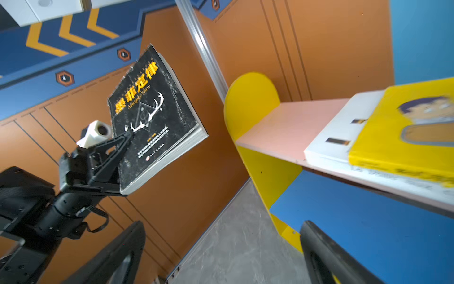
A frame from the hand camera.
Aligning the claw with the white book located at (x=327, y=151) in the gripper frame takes 5.8 inches to the right and 1.0 inches down.
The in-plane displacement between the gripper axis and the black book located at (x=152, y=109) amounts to 4.4 inches to the left and 0.3 inches up.
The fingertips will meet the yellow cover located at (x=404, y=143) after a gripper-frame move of 7.3 inches to the right, 0.4 inches up and 3.0 inches forward.
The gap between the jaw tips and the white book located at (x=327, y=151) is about 7.7 inches.
